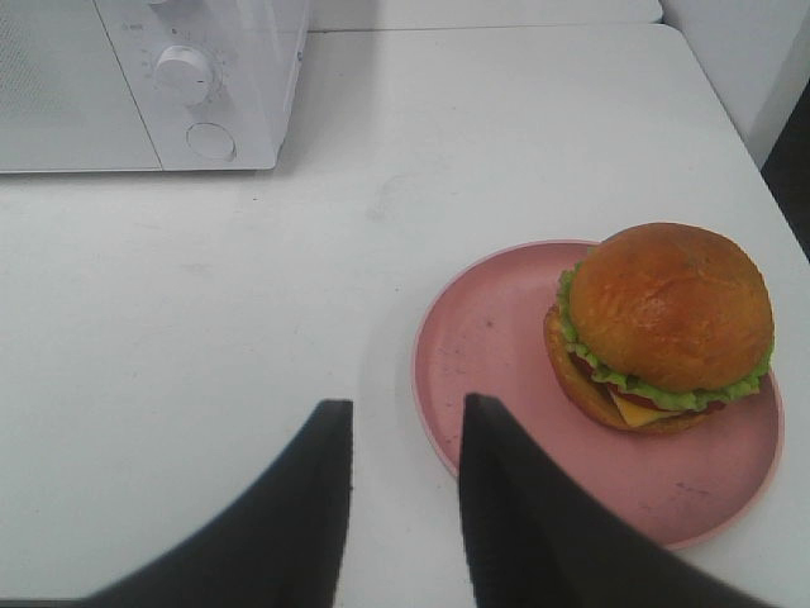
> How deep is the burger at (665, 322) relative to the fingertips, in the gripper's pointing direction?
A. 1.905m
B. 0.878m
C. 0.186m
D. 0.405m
C
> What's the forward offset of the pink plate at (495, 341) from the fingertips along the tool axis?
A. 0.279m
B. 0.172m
A
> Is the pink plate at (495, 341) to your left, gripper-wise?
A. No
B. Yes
A
